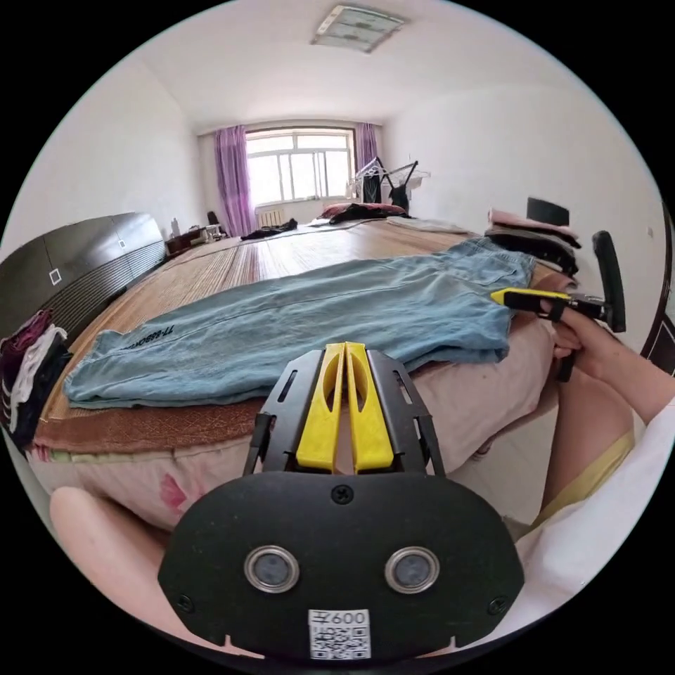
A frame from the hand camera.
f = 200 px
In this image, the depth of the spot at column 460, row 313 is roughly 43.2 cm.
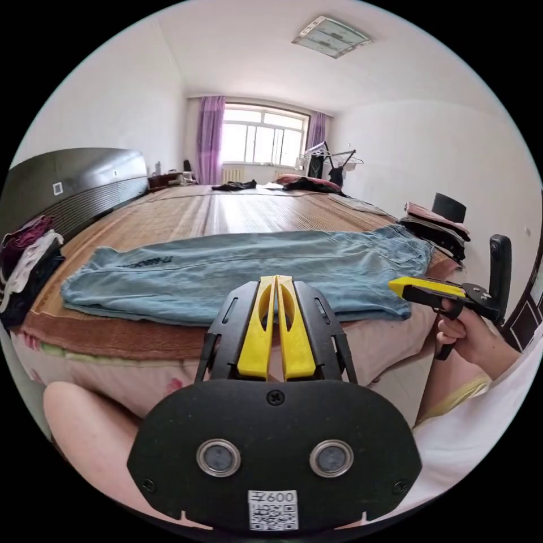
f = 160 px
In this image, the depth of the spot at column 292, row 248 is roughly 62.3 cm.
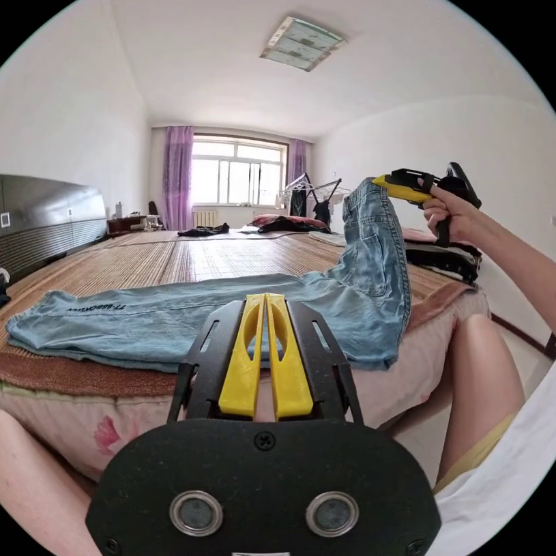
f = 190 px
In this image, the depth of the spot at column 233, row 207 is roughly 553.8 cm.
